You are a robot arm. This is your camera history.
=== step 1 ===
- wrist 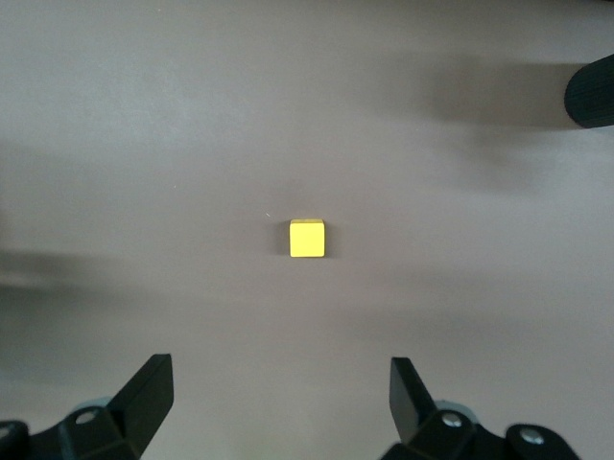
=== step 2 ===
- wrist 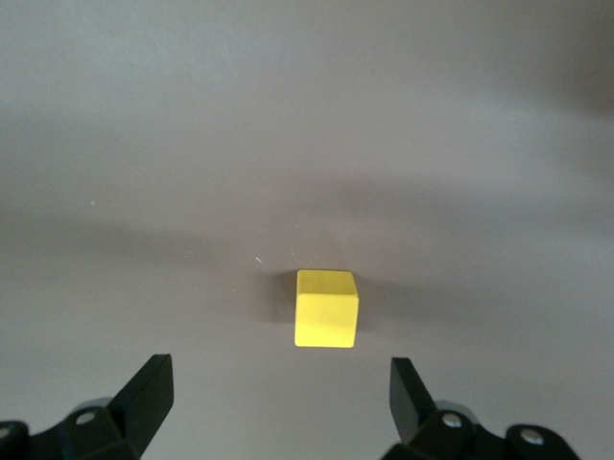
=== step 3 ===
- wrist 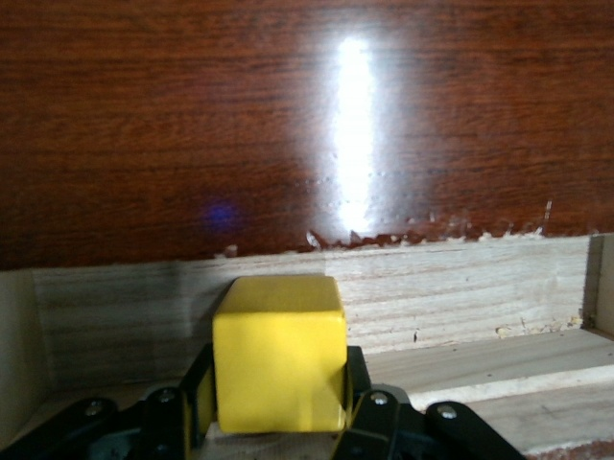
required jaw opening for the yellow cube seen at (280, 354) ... 5cm.
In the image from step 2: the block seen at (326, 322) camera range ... 30cm.
